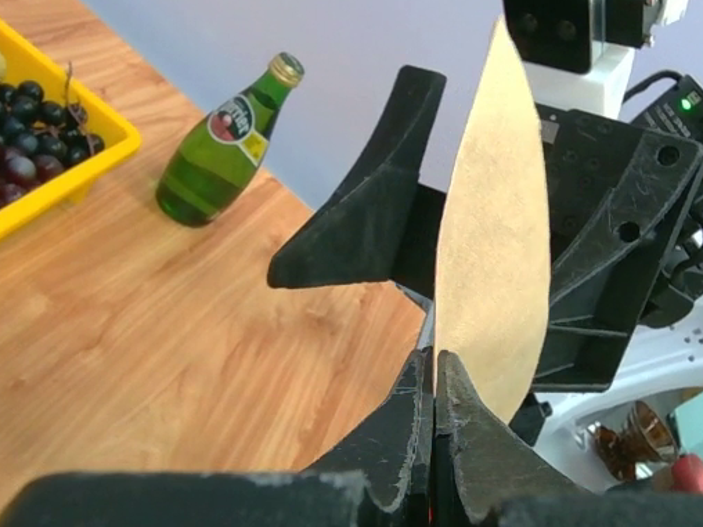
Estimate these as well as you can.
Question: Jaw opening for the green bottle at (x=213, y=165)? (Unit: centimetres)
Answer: 5.7 cm or so.

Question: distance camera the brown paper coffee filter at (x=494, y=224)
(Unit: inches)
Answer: Roughly 5.6 in from the viewpoint.

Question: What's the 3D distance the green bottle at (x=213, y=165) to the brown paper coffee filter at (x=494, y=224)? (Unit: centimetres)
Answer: Estimated: 44.7 cm.

